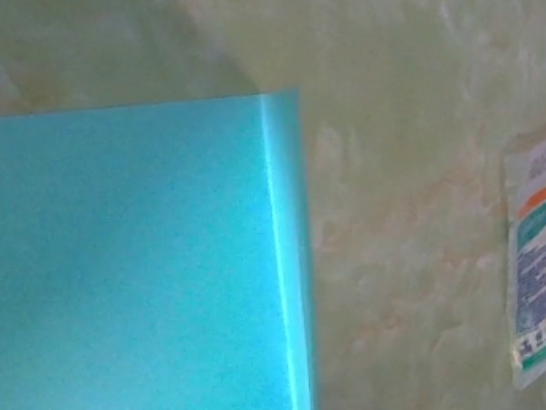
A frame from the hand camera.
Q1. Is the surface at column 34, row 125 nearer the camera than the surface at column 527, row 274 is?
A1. Yep

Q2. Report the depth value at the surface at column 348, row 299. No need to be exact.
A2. 20cm

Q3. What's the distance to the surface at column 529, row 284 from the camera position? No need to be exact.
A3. 30cm

